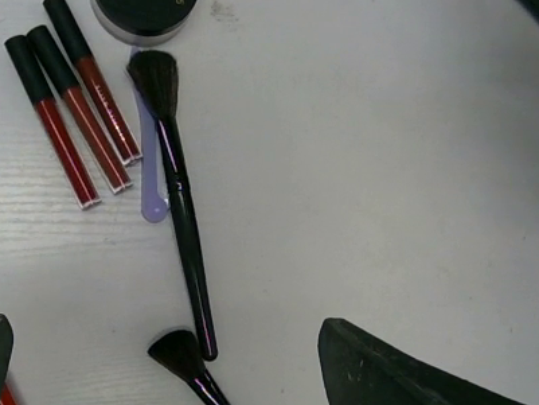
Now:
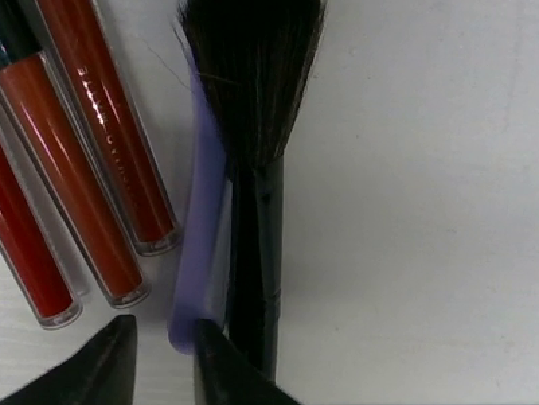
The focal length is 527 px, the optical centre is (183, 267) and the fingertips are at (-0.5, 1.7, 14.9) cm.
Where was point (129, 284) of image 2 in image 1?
[121, 181]
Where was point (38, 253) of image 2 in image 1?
[80, 172]
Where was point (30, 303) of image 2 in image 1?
[76, 199]
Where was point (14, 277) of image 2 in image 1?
[70, 184]
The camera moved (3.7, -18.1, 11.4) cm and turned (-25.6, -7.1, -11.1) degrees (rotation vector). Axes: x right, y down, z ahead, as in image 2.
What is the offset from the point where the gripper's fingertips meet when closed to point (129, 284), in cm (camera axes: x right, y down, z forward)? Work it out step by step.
Same point in image 1: (121, 181)
Lens distortion: small
With the camera's turn undone = (121, 181) rotated by (25.6, 7.1, 11.1) degrees = (229, -104)
Shift in y = -104 − 284 = -388 px
Pixels from centre = -104 − 267 = -371 px
Depth = (focal length × move down − pixels from centre × move ahead) ÷ shift = (527 × (-18.1) − (-371) × 11.4) ÷ (-388) = (-9538.7 − (-4229.4)) ÷ (-388) = -5309.3 ÷ (-388) = 13.7 cm
Right of the camera = (x − centre x) × depth ÷ focal length = (129 − 183) × 13.7 ÷ 527 = -1.4 cm
Down from the camera = (y − centre y) × depth ÷ focal length = (284 − 267) × 13.7 ÷ 527 = 0.4 cm
Offset = (right, down, depth) − fingertips = (-1.4, 0.4, 13.7) − (-0.5, 1.7, 14.9) = (-0.9, -1.3, -1.2) cm
Would closing now pinch that exact spot? maybe
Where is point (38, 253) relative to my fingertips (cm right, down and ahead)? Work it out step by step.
Same point in image 1: (80, 172)
Lens distortion: small
With the camera's turn undone = (80, 172) rotated by (25.6, 7.1, 11.1) degrees = (183, -125)
Shift in y = -125 − 253 = -378 px
Pixels from centre = -125 − 267 = -392 px
Depth = (focal length × move down − pixels from centre × move ahead) ÷ shift = (527 × (-18.1) − (-392) × 11.4) ÷ (-378) = (-9538.7 − (-4468.8)) ÷ (-378) = -5069.9 ÷ (-378) = 13.4 cm
Right of the camera = (x − centre x) × depth ÷ focal length = (38 − 183) × 13.4 ÷ 527 = -3.7 cm
Down from the camera = (y − centre y) × depth ÷ focal length = (253 − 267) × 13.4 ÷ 527 = -0.4 cm
Offset = (right, down, depth) − fingertips = (-3.7, -0.4, 13.4) − (-0.5, 1.7, 14.9) = (-3.2, -2.1, -1.5) cm
Would closing now pinch that exact spot? no
